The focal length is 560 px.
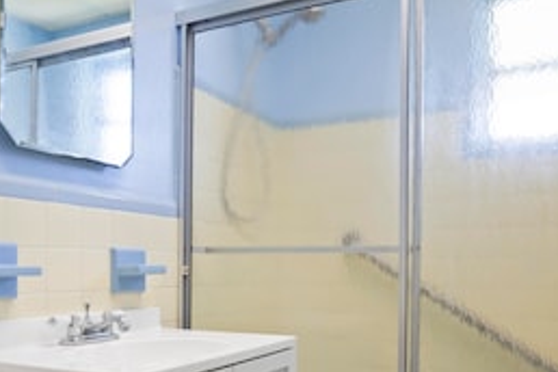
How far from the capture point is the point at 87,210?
157 cm

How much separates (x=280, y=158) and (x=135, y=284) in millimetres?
662

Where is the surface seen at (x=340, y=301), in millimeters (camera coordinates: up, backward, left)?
(-385, -1775, -202)

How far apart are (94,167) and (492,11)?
1198 millimetres

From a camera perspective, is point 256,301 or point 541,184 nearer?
point 541,184

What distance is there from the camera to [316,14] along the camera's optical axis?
77.3 inches

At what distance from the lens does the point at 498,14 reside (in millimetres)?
1634

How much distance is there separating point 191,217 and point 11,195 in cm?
70

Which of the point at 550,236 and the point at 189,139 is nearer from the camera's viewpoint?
the point at 550,236

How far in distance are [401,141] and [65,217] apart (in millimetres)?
974

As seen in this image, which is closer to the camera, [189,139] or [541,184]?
[541,184]

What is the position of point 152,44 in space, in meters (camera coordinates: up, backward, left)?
(0.44, -1.95, 0.41)

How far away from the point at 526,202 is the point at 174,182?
3.69ft

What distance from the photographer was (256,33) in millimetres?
2083

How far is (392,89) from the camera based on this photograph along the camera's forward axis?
5.81 feet

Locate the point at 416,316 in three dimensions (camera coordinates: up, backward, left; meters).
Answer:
(-0.39, -1.60, -0.41)

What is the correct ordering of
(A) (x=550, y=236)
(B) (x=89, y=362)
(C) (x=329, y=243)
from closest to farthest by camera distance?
(B) (x=89, y=362)
(A) (x=550, y=236)
(C) (x=329, y=243)

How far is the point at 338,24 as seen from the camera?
1925mm

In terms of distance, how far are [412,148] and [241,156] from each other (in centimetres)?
65

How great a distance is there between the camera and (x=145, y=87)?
1.89m

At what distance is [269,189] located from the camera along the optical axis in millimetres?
1980

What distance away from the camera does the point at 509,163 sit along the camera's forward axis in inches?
61.3

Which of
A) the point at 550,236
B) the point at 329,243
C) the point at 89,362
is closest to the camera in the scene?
the point at 89,362
